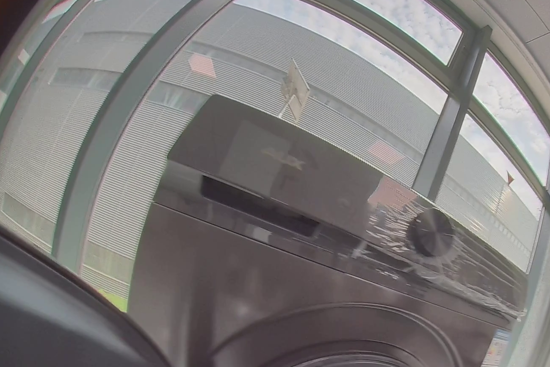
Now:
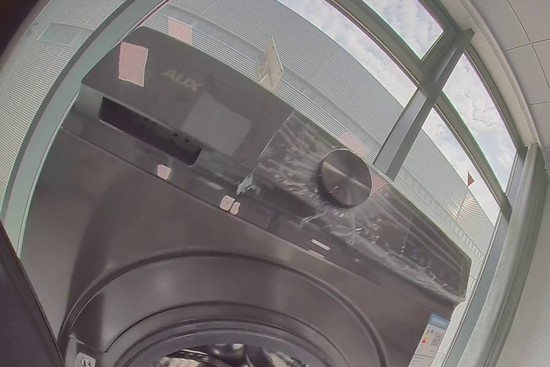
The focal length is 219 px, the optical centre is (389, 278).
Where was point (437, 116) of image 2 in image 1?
[468, 117]
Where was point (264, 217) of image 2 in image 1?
[369, 271]
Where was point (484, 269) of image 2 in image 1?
[531, 268]
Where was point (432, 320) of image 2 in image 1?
[497, 334]
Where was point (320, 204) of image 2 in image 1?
[416, 257]
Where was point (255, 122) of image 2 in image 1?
[354, 190]
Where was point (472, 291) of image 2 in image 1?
hidden
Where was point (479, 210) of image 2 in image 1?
[519, 205]
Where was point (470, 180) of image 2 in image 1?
[510, 179]
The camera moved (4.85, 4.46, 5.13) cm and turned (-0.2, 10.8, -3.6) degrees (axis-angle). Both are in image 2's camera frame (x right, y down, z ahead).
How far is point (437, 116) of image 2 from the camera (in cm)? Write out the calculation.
Same point in image 1: (468, 117)
Lens distortion: too large to triangulate
Depth by eye ≈ 124.2 cm
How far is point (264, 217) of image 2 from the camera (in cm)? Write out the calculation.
Same point in image 1: (369, 271)
Lens distortion: too large to triangulate
Depth by eye ≈ 17.4 cm
